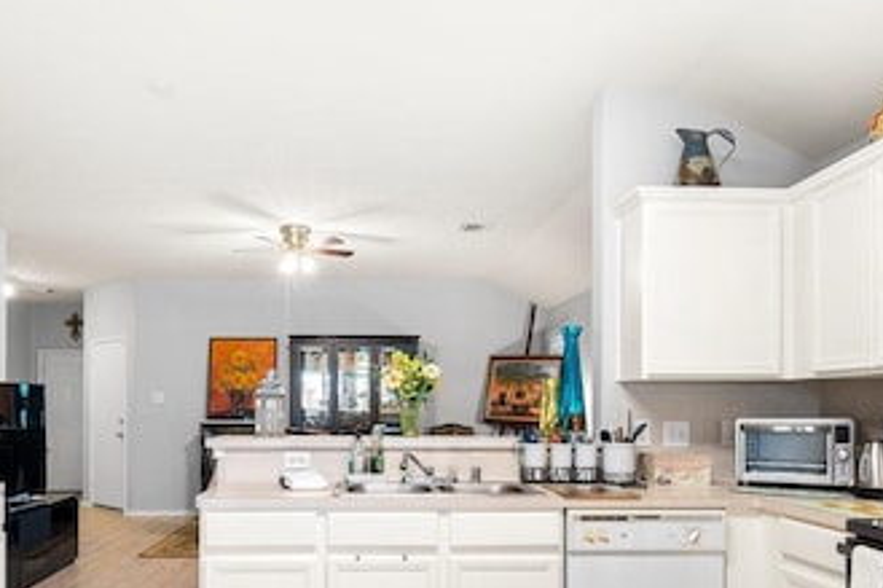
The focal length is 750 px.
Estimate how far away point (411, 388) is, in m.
3.354
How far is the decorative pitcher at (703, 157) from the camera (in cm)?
317.6
